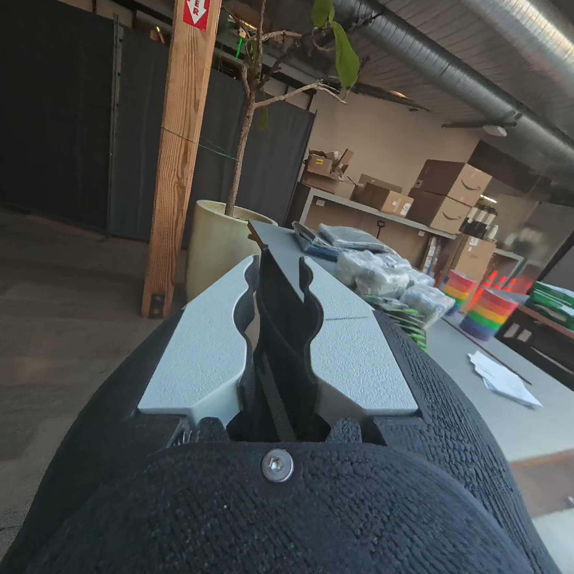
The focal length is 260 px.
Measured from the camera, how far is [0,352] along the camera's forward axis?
125.2 centimetres

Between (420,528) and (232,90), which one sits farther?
(232,90)

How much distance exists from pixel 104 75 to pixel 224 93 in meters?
0.970

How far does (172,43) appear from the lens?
1.178 m

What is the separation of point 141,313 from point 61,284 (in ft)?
2.020

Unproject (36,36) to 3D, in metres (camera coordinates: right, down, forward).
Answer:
(-1.967, -1.958, 1.958)

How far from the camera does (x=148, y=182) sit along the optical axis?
8.275ft

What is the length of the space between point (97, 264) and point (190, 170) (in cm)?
136.5

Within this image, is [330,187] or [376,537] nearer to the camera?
[376,537]

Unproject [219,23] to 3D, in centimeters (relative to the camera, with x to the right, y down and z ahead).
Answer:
(-93.6, -360.0, 350.3)

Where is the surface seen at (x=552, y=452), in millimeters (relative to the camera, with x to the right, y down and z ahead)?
(486, 303, 508)

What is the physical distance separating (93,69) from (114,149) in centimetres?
57.8

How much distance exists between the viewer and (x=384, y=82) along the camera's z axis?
3409 millimetres

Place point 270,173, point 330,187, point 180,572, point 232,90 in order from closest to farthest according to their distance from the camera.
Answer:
point 180,572 < point 232,90 < point 270,173 < point 330,187

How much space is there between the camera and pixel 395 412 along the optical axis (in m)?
0.065

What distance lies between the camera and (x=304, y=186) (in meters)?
3.124

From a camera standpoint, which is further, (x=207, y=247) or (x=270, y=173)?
(x=270, y=173)

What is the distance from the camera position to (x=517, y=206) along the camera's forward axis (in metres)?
5.047

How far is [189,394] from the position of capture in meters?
0.067

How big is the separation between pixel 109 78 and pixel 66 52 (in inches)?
13.27

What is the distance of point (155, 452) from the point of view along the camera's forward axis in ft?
0.182

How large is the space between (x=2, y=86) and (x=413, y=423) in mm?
3551

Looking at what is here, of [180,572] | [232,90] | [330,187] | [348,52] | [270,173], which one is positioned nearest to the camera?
[180,572]
